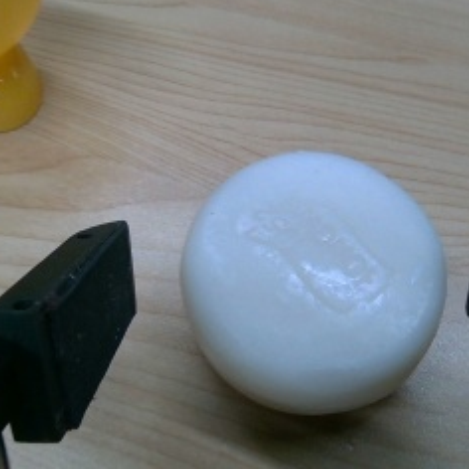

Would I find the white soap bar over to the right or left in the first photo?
right
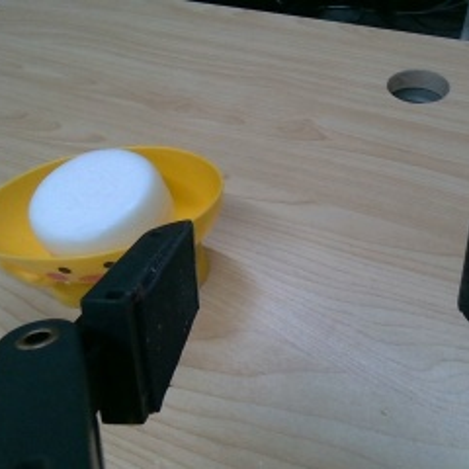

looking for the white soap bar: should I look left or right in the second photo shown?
left
